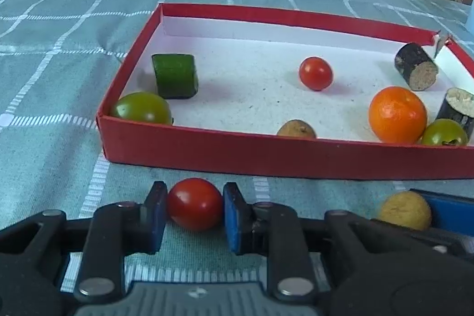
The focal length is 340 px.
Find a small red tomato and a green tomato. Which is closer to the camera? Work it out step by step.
Small red tomato: at (195, 204), depth ≈ 13.9 cm
Green tomato: at (143, 108), depth ≈ 18.1 cm
Comparison: 13.9 < 18.1
Answer: small red tomato
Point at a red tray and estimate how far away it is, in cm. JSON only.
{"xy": [298, 154], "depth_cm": 16.6}
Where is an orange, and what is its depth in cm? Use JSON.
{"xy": [398, 115], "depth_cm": 19.0}
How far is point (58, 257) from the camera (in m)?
0.08
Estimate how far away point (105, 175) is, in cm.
18.2
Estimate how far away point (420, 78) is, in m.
0.26
